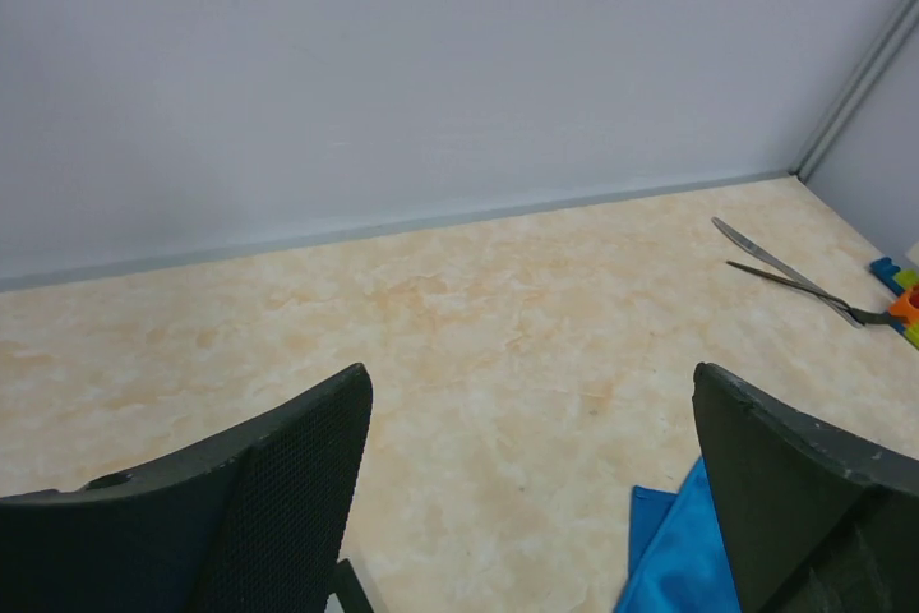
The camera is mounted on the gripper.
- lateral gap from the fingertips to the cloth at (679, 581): right: 4.3 inches
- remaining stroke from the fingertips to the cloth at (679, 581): 1.0 inches
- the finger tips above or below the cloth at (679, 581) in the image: above
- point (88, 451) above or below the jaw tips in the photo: below
